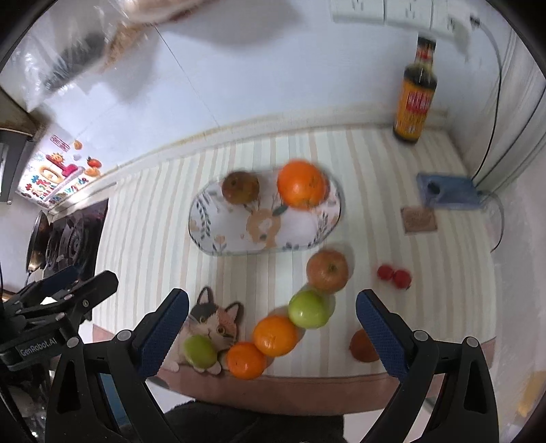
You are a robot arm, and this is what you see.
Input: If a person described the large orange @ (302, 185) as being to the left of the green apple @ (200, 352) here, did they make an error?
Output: Yes.
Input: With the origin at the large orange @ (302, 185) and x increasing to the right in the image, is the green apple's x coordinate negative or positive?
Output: Negative.
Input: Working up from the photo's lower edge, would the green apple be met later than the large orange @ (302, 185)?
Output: No.
